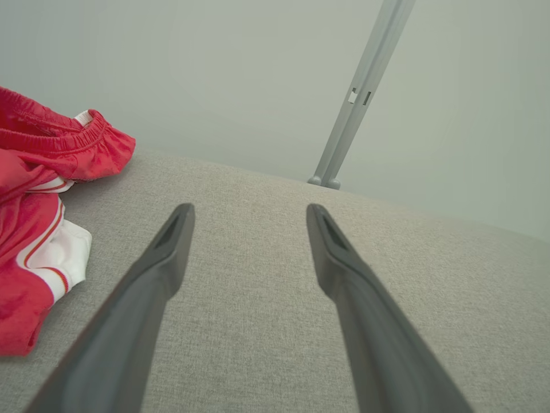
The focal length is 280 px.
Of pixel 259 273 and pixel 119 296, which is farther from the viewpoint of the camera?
pixel 259 273

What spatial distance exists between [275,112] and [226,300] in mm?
574

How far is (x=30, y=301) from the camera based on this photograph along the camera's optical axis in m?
0.150

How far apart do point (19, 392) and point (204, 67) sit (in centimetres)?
64.0

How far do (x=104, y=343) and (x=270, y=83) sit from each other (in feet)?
2.257

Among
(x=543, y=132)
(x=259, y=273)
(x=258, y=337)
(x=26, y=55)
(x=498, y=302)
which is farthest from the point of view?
(x=543, y=132)

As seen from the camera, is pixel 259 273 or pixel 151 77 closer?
pixel 259 273

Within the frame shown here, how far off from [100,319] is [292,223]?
0.956 feet

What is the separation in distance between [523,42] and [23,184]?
0.948 m

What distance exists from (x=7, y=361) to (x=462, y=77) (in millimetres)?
907

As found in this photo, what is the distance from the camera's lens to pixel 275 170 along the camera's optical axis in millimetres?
798

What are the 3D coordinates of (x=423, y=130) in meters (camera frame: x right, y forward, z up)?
(0.382, 0.764, 0.198)

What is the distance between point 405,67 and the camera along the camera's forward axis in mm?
668

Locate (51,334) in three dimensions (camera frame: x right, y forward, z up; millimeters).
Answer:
(-146, 167, -85)

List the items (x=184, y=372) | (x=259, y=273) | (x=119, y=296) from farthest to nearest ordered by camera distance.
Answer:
(x=259, y=273), (x=184, y=372), (x=119, y=296)

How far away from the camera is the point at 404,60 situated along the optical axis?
65.8 centimetres

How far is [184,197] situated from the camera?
1.071 ft

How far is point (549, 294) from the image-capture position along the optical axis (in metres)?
0.390

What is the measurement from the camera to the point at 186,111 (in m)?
0.666

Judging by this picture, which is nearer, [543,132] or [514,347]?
[514,347]

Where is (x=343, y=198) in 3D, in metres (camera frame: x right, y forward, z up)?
(0.103, 0.443, 0.013)

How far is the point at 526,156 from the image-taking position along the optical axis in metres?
0.831

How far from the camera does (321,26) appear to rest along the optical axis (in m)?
0.609
